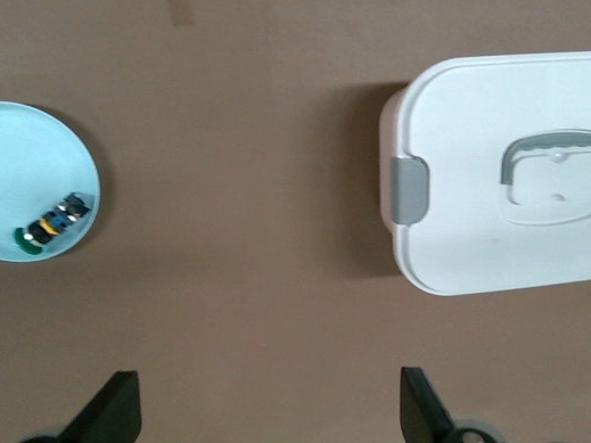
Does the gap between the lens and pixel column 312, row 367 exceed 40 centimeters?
Yes.
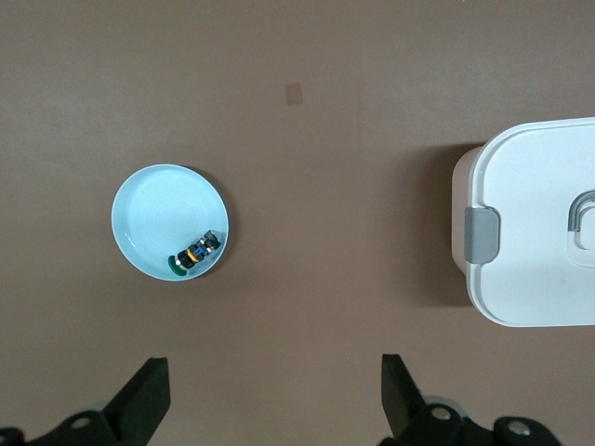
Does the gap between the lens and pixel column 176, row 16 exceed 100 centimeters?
No.
